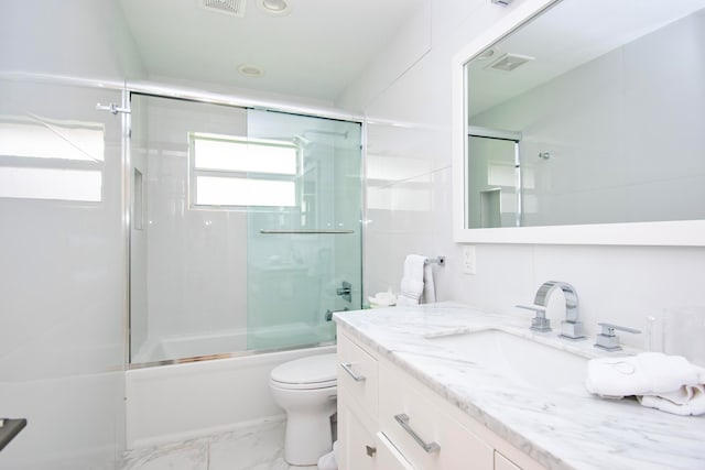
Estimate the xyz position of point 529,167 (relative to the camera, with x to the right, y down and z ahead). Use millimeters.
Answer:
(610, -232, 1140)

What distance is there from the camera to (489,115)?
4.24 feet

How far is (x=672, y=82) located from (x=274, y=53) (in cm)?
218

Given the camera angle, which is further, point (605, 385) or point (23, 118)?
point (23, 118)

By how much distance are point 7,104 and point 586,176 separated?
1.50 metres

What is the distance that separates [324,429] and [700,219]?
5.58 ft

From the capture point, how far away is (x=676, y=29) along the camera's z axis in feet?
2.47

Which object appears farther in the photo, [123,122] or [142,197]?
[142,197]

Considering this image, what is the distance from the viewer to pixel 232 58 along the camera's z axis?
2.35m

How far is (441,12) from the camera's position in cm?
158

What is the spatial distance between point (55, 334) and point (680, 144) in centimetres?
173

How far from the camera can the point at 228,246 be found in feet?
9.20

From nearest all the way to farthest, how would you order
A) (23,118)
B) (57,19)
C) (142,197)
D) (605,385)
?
(605,385) → (23,118) → (57,19) → (142,197)

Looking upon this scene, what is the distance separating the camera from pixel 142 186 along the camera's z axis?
2.45 metres

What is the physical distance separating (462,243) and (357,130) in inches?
55.7

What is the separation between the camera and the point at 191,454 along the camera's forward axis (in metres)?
1.75

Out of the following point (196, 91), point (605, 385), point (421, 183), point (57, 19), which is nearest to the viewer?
point (605, 385)

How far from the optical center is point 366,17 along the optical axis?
190cm

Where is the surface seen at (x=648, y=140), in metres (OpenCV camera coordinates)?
(0.72, -0.23, 0.80)

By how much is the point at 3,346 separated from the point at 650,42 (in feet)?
5.48

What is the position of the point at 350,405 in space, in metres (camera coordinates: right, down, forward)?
(-0.01, 0.58, 1.13)

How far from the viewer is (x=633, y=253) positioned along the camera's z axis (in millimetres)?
815

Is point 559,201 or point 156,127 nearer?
point 559,201
